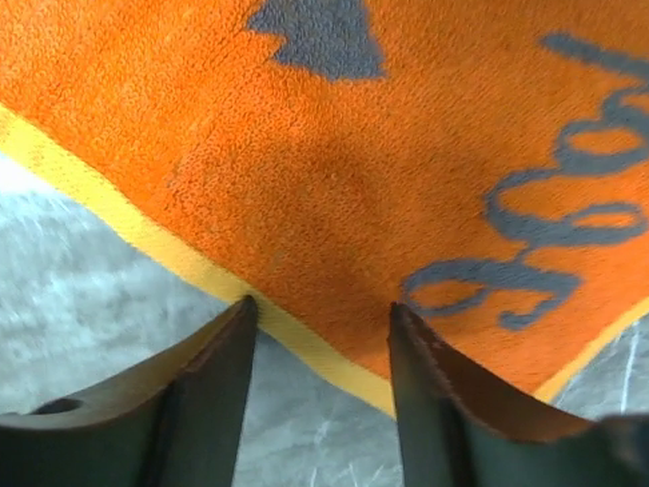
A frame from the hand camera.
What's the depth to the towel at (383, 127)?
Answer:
It's 12.9 cm away.
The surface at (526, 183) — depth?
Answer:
About 14.1 cm.
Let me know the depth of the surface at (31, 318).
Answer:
About 14.5 cm from the camera.
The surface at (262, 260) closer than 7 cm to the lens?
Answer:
no
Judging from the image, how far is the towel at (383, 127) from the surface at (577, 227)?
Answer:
6.6 cm
